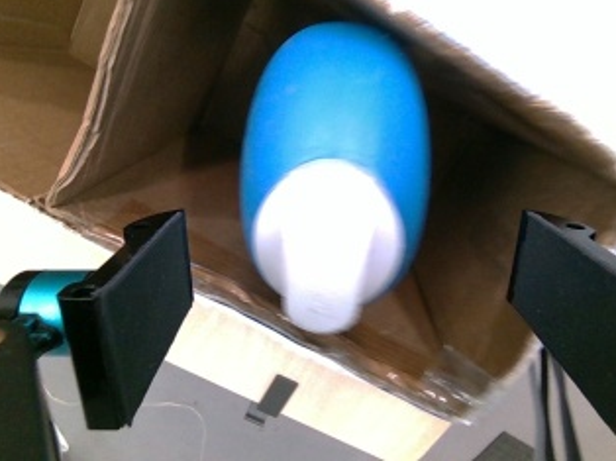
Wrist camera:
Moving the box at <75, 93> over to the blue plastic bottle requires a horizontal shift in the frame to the right.
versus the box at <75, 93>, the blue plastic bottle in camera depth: closer
